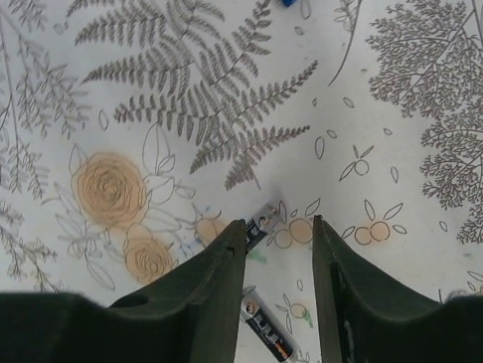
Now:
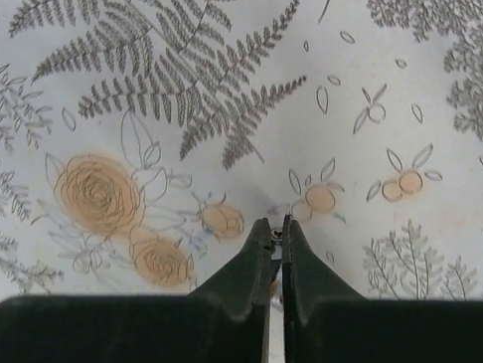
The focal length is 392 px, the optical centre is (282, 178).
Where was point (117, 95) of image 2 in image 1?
[150, 109]
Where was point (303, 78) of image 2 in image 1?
[307, 127]
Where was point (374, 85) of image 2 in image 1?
[363, 144]
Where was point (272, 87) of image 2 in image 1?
[280, 129]
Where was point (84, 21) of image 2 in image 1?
[140, 45]
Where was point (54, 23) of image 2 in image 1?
[114, 41]
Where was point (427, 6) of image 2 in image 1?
[415, 92]
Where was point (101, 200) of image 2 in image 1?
[111, 194]
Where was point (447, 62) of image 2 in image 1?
[424, 138]
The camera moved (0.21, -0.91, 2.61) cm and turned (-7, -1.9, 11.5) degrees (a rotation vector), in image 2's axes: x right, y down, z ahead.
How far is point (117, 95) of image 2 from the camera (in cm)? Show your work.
Match in image 1: (150, 109)
Lens distortion: small
Without the rotation = (150, 109) rotated by (7, 1.9, -11.5) degrees = (145, 87)
Shift in x = 145 - 117 = 28 px
Pixels from centre = 145 - 282 = -137 px
Depth = (focal length · move right - pixels from centre · move ahead) / shift = (392 · 0.21 - (-137) · 2.61) / 28 = (82.32 - (-357.57)) / 28 = 439.89 / 28 = 15.7 cm
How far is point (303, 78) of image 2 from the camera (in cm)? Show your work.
Match in image 1: (307, 127)
Lens distortion: small
Without the rotation = (307, 127) rotated by (7, 1.9, -11.5) degrees = (305, 72)
Shift in y = 72 - 78 = -6 px, too small to triangulate
Depth by eye ≈ 14.5 cm
